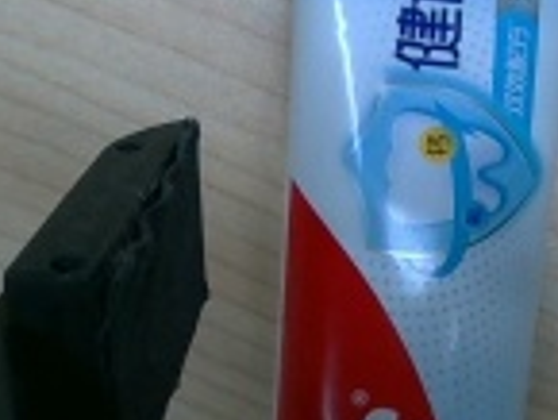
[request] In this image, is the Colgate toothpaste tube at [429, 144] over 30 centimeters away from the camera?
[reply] no
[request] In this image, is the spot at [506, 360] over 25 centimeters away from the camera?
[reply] no
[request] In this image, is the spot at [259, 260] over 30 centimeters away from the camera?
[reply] no
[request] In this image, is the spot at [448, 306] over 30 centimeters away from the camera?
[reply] no
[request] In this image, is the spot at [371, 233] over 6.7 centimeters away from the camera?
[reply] yes
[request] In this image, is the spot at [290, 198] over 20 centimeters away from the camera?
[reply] no
